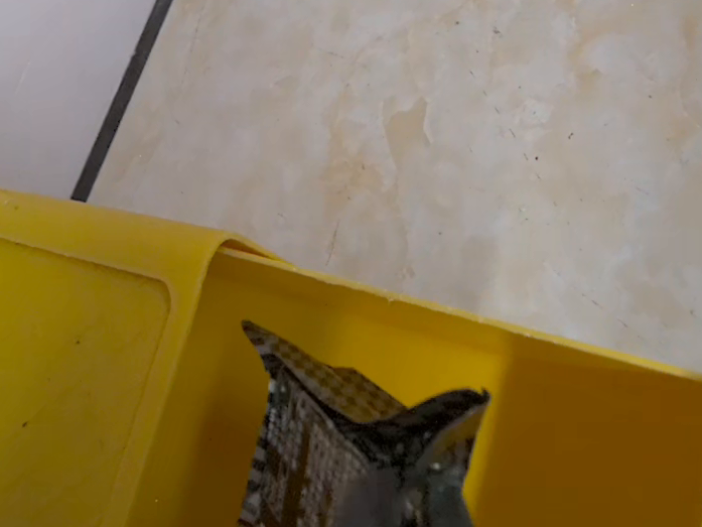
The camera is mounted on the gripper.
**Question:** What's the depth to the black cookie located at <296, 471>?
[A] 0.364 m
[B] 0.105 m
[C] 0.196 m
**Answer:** B

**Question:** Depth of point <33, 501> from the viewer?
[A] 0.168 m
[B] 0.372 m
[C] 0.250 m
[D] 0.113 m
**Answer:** A

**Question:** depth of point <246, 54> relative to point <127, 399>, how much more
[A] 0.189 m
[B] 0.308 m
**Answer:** B

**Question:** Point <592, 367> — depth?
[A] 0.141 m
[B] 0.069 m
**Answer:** A

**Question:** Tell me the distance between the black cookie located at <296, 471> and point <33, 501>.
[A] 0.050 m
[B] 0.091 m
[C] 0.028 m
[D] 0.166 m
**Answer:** B

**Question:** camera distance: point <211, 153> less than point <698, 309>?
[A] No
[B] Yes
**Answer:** A

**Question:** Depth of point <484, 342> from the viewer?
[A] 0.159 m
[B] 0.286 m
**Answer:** A

